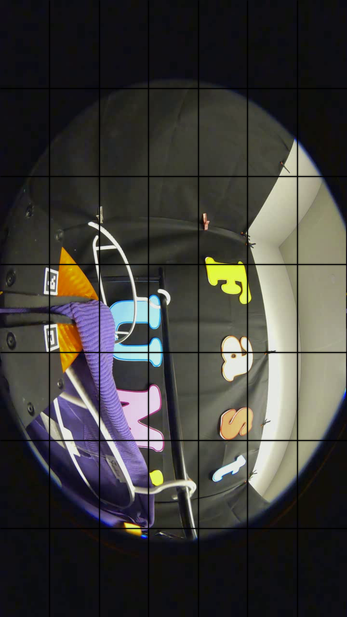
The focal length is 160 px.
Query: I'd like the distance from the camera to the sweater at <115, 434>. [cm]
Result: 10 centimetres
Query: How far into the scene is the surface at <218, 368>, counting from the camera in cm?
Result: 69 centimetres
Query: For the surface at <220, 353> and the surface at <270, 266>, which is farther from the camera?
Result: The surface at <270, 266>
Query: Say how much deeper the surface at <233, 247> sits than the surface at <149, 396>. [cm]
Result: 35 centimetres
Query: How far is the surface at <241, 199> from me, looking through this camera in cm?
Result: 73 centimetres
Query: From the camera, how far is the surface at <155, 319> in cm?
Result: 70 centimetres
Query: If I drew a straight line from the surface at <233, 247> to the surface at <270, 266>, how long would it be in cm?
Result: 104 centimetres
